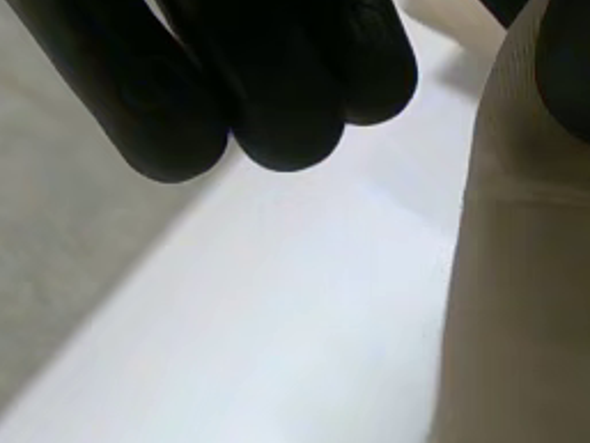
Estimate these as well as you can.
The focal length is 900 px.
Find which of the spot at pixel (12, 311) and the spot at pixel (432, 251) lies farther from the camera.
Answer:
The spot at pixel (12, 311)
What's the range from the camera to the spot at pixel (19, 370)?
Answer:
Around 0.623 metres
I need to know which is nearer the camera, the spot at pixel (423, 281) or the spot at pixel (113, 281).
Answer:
The spot at pixel (423, 281)
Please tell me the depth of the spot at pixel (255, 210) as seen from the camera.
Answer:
Around 0.588 metres
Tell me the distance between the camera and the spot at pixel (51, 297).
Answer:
Around 0.622 metres
